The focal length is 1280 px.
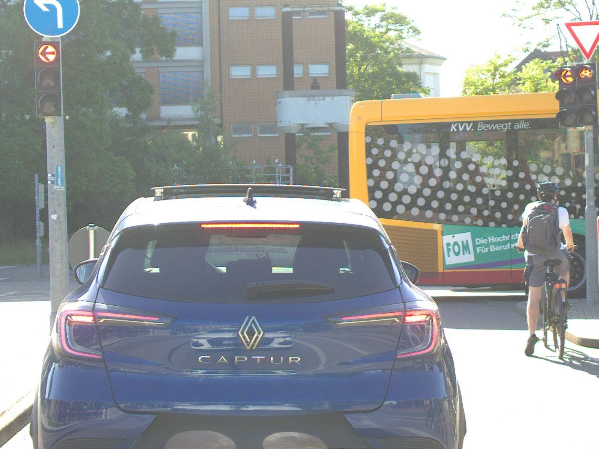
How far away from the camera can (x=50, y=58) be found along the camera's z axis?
52.2 metres

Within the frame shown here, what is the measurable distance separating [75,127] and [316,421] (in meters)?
48.5

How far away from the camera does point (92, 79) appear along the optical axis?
53636mm

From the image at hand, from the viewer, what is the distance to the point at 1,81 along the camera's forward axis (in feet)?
167

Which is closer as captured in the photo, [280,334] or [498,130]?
[280,334]

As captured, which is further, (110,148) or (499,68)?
(499,68)

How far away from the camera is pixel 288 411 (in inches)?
190

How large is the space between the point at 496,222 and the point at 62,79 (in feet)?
157

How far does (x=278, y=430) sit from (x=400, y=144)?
17534mm

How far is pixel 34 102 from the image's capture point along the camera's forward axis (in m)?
52.8

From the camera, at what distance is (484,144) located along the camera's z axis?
72.1 feet

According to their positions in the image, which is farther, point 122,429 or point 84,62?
point 84,62

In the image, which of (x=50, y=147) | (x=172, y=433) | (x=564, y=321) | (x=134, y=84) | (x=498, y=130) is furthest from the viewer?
(x=134, y=84)

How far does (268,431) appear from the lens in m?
4.87

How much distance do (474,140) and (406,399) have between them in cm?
1713

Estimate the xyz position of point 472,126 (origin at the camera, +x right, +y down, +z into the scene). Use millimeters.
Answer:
(2617, -1474, 19393)

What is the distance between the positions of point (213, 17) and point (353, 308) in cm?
7591

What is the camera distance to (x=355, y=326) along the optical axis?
193 inches

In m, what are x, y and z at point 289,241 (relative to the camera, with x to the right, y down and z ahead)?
(-0.04, 0.07, 5.27)

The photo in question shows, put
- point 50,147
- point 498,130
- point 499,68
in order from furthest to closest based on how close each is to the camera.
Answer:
point 499,68
point 50,147
point 498,130

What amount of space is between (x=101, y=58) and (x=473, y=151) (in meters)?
37.4

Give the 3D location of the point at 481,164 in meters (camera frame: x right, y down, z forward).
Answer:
(2.74, -0.90, 19.34)

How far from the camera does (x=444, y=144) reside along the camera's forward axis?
21.8 metres
